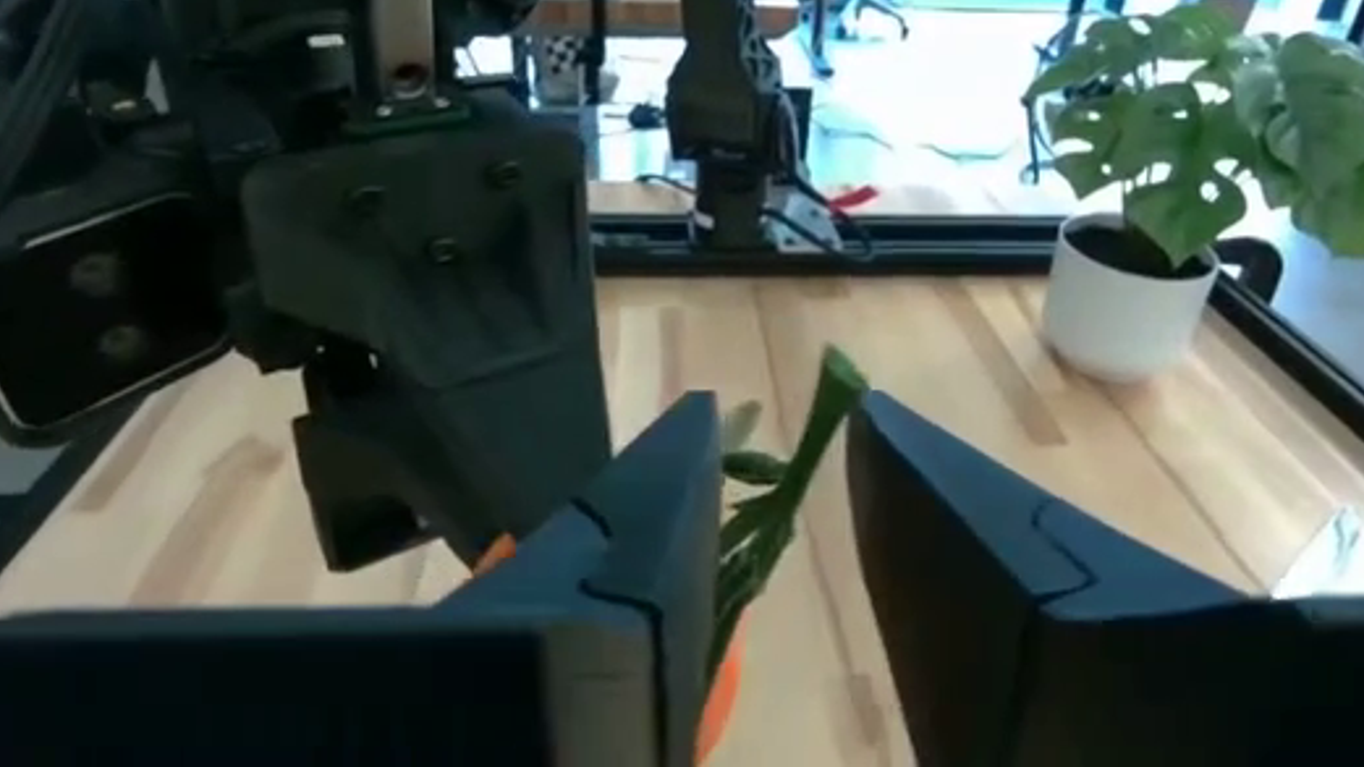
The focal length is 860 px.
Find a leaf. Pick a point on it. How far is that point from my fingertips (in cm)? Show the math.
Where the fingertips would meet: pixel (804, 435), depth ≈ 10.9 cm
Leaf: pixel (1182, 215), depth ≈ 43.9 cm
Ahead = object depth − fingertip depth = 43.9 − 10.9 = 33.0 cm
Right of the fingertips ≈ 22.8 cm
Down from the fingertips ≈ -5.7 cm
Total distance = √(ahead² + right² + down²) = √(33.0² + 22.8² + (-5.7)²) = 40.5 cm
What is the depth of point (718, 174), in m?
0.64
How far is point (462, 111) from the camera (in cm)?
15.1
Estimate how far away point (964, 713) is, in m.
0.07
